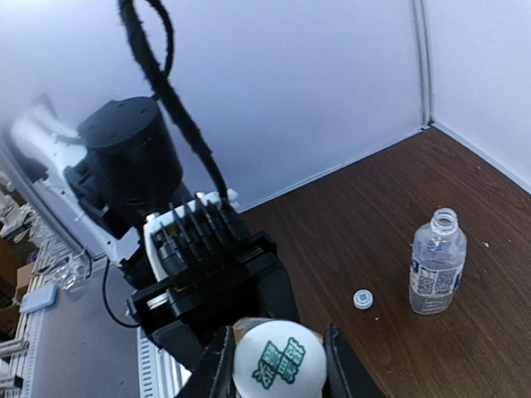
1. In the OpenGL convention, where the camera looks down the negative z axis, which object has a z value nearer to zero, the bottle located at (x=439, y=246) or the white cap located at (x=280, y=361)?
the white cap
2. To keep a tool well away from the bottle located at (x=439, y=246), on which side of the white cap located at (x=280, y=361) should it wait, left or right in the image?
left
3. If this photo were rotated a quarter turn clockwise, would the white cap located at (x=280, y=361) end up below or above the bottle located at (x=439, y=246)?
above
